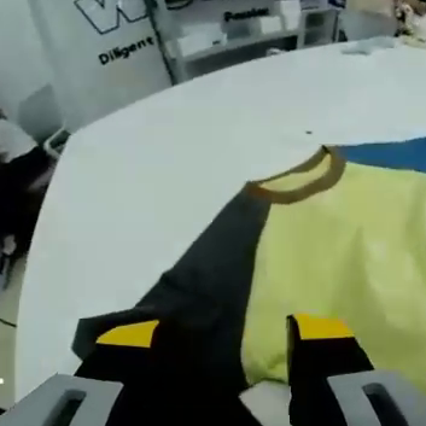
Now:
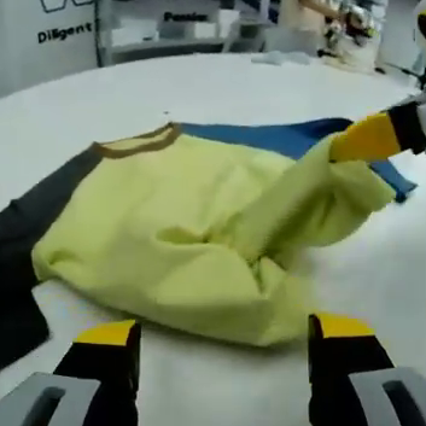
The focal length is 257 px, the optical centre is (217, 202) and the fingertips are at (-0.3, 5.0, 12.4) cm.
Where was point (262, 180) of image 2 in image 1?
out of view
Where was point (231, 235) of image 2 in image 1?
out of view
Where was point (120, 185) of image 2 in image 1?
[309, 240]
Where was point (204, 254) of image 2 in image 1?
out of view
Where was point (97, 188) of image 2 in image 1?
[283, 248]
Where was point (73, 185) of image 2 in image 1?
[249, 246]
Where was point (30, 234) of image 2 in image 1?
[225, 325]
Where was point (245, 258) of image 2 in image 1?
out of view
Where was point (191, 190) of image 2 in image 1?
[395, 241]
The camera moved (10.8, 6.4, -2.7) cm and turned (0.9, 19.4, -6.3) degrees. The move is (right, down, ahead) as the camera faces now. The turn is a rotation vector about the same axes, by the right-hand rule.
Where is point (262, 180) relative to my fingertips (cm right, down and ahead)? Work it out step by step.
Match in image 1: out of view, so can't triangulate
Depth ≈ 26.8 cm
Right of the camera = (x - centre x) * depth / focal length = (262 - 217) * 26.8 / 257 = 4.7 cm
Down from the camera = (y - centre y) * depth / focal length = (180 - 202) * 26.8 / 257 = -2.3 cm
From the fingertips = (right, down, depth) - fingertips = (4.7, -2.3, 26.8) - (-0.3, 5.0, 12.4) = (5.0, -7.3, 14.4) cm
Between the fingers? no
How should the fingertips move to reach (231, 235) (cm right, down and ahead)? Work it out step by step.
Match in image 1: out of view, so can't triangulate
Depth ≈ 18.1 cm
Right of the camera = (x - centre x) * depth / focal length = (231 - 217) * 18.1 / 257 = 1.0 cm
Down from the camera = (y - centre y) * depth / focal length = (235 - 202) * 18.1 / 257 = 2.3 cm
From the fingertips = (right, down, depth) - fingertips = (1.0, 2.3, 18.1) - (-0.3, 5.0, 12.4) = (1.3, -2.7, 5.7) cm
Between the fingers? no
